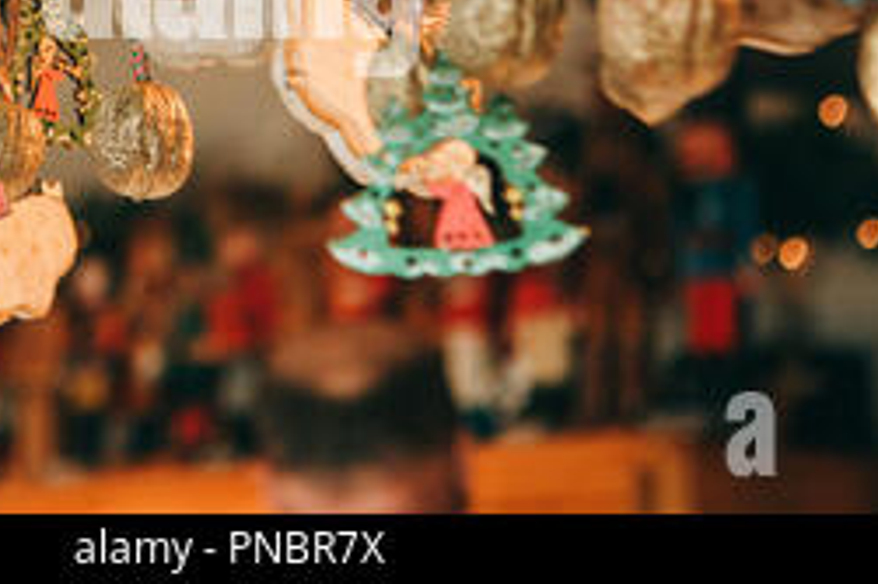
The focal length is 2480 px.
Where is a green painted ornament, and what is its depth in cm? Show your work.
Position in the image: (456, 190)
Opposite edges: (344, 204), (564, 194)
Span in pixels = sqrt((564 - 344)**2 + (204 - 194)**2) = 220 px
True span ~ 6.9 cm
Depth = focal length * true span / span in pixels = 2480 * 6.9 / 220 = 77.8 cm
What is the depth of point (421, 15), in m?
0.806
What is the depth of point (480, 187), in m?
0.772
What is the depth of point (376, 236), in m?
0.779
